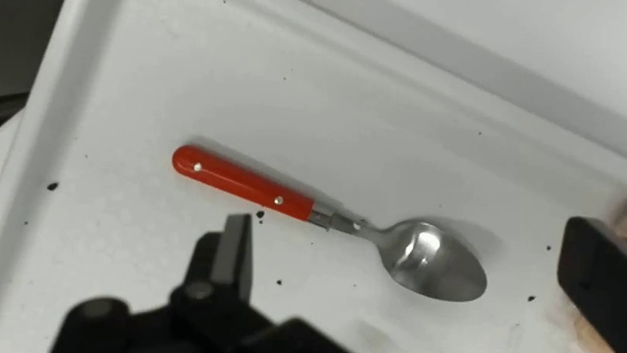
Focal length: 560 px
Could you estimate how far the spoon at (x=336, y=221) is from the camera? If it isn't there, say not visible.

0.343 m.

